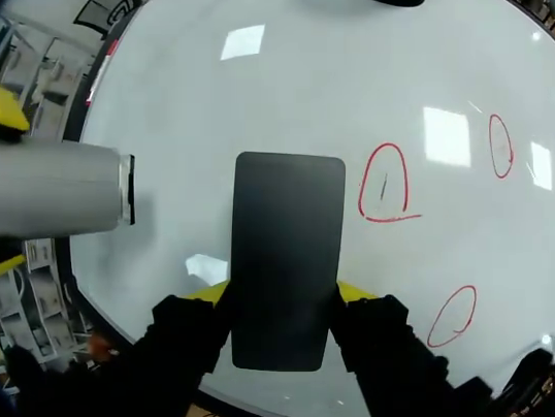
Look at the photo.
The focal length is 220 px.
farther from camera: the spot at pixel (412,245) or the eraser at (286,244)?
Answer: spot at pixel (412,245)
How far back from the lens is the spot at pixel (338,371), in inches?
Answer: 5.1
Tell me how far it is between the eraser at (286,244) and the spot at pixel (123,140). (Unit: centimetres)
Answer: 22.8
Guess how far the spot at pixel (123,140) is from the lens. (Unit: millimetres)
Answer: 194
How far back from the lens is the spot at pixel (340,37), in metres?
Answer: 0.129
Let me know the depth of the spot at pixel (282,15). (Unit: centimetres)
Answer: 14.3
